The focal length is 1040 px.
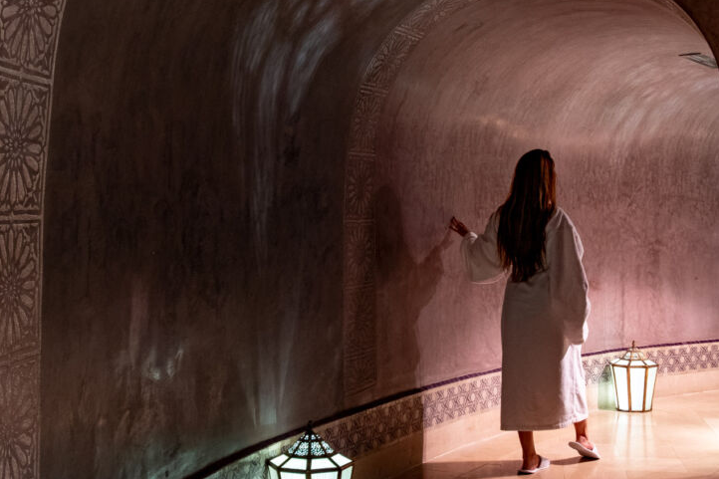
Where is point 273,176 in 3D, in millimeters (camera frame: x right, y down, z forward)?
(-398, -290, 4790)

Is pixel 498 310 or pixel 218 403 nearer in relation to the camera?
pixel 218 403

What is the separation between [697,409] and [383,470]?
3.49 meters

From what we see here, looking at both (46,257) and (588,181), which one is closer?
(46,257)

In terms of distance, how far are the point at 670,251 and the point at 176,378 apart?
20.6ft

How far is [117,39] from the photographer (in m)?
3.28

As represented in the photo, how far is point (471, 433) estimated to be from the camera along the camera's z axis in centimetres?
691

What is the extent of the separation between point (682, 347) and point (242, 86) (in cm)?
607

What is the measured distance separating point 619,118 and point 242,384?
497cm

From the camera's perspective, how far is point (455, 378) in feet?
22.5

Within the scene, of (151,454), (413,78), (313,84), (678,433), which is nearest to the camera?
(151,454)

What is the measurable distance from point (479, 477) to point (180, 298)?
8.85ft

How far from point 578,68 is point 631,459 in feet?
9.11

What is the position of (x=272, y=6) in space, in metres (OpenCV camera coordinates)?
(-0.37, -0.98, 4.38)

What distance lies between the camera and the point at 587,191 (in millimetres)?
8422

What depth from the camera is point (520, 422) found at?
235 inches

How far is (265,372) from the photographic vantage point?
4753mm

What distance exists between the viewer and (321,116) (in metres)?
5.30

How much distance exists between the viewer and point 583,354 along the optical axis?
8.36 meters

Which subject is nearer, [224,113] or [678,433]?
[224,113]

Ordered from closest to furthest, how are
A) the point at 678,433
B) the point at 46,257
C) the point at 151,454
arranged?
1. the point at 46,257
2. the point at 151,454
3. the point at 678,433

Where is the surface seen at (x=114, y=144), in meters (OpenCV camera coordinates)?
(-0.80, -0.31, 3.39)

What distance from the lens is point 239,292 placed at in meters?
4.49
